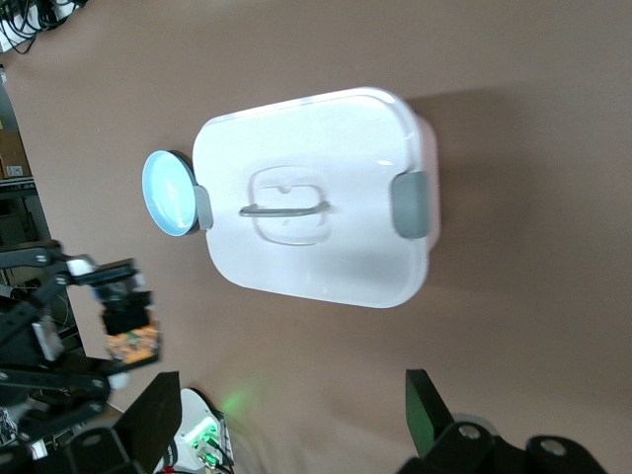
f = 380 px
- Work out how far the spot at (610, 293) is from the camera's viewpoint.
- approximately 17.0 in
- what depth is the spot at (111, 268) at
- approximately 12.8 in
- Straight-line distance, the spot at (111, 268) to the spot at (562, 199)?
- approximately 18.7 in
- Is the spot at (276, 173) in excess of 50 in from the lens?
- no
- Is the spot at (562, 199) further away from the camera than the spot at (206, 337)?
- no
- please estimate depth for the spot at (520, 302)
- approximately 19.3 in
